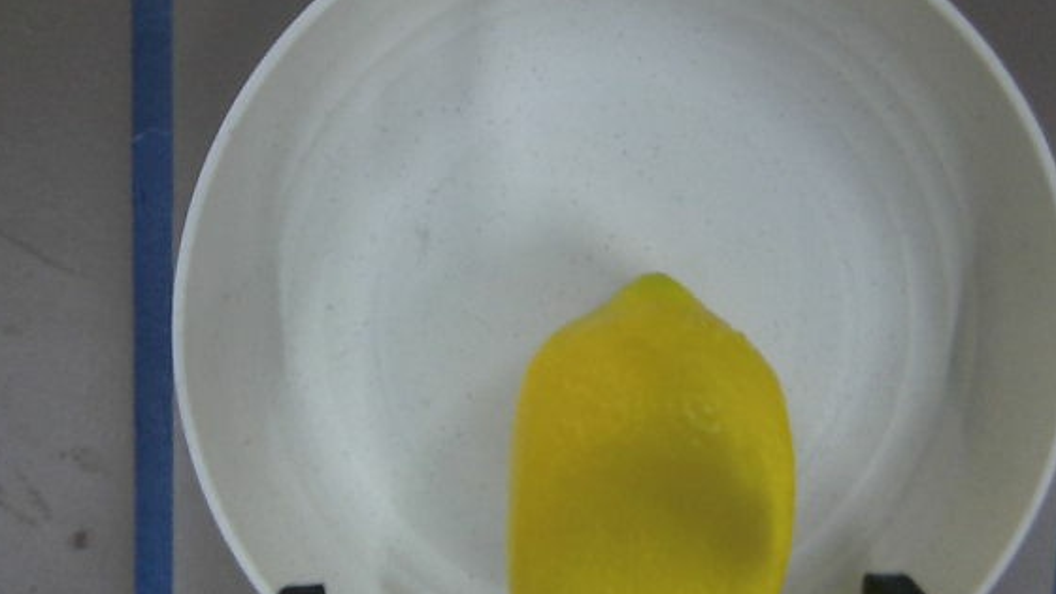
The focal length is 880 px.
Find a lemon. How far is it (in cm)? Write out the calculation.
Position in the image: (651, 496)
Endpoints: (509, 496), (794, 505)
Size in the image = √((794 − 509)² + (505 − 496)²) = 285 px
True size ≈ 5.6 cm
Depth = focal length × true size / size in the image = 880 × 5.6 / 285 = 17.3 cm
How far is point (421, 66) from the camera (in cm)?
19.9
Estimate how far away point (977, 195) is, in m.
0.196
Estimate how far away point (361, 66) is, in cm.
19.4
